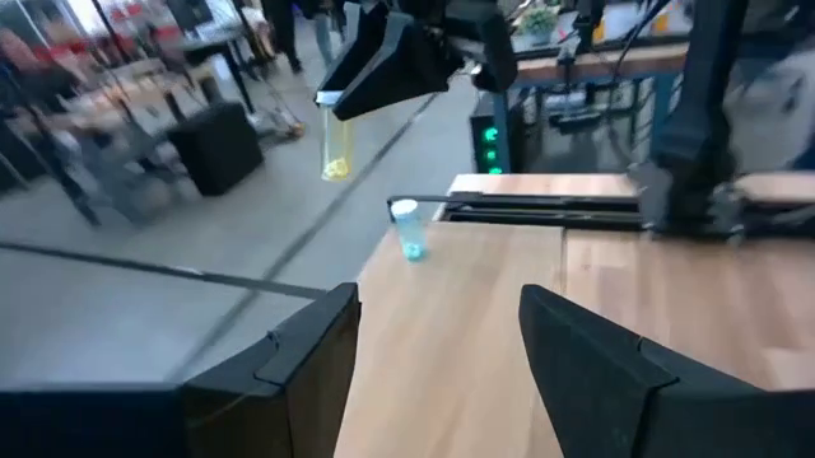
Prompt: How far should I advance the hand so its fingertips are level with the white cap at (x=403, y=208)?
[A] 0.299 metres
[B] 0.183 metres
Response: A

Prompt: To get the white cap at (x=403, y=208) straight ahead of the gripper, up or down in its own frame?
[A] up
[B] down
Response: B

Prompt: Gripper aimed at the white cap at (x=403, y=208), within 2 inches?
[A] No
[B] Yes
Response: A

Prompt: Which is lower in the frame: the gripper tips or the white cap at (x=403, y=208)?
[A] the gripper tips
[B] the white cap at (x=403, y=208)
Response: A

